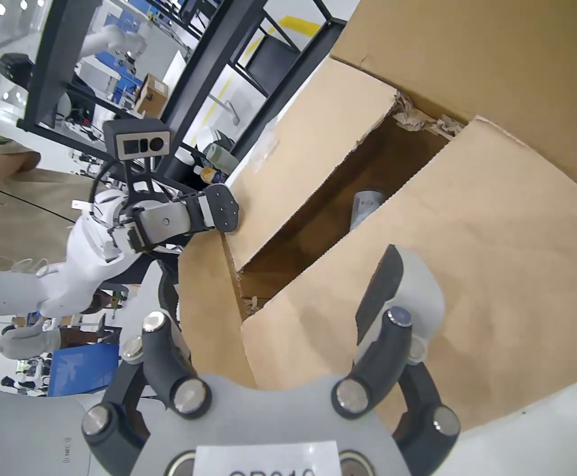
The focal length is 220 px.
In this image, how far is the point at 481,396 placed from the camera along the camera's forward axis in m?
0.10

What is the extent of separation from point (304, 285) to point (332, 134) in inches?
5.33

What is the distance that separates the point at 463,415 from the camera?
102 millimetres

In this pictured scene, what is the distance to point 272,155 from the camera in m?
0.25

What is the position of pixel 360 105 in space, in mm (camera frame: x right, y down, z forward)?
(65, -111, 178)

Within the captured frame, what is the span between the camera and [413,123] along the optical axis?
16.0 cm

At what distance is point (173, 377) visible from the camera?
0.07 m

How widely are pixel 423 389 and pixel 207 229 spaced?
0.26 metres

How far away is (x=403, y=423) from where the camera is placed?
2.76 inches

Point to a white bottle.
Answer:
(367, 204)

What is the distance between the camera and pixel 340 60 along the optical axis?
8.28 inches

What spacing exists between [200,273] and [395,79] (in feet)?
0.96

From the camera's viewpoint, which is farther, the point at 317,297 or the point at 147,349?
the point at 317,297

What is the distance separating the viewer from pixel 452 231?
4.63 inches

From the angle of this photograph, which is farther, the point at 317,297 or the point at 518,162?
the point at 317,297

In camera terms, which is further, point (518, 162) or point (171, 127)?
point (171, 127)

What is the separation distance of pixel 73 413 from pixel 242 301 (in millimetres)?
412

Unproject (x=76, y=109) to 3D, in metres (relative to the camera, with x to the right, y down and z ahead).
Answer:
(-1.016, -0.634, 0.991)
